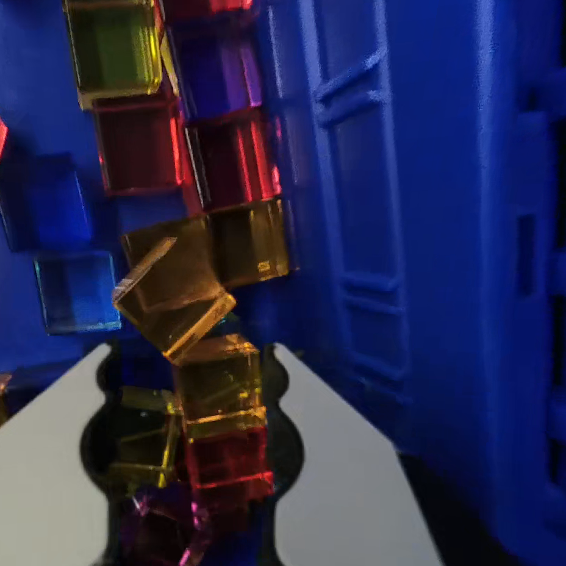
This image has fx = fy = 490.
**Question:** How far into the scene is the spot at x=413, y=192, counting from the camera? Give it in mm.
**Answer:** 118 mm.

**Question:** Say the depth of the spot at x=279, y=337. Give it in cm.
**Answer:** 18 cm.

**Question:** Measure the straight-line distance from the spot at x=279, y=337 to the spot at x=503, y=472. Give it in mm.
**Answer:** 90 mm.

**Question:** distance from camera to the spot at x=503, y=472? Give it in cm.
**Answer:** 11 cm.

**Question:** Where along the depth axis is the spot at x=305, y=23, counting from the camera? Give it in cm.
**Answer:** 14 cm.

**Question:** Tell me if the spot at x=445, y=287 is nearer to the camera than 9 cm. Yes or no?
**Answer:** No.

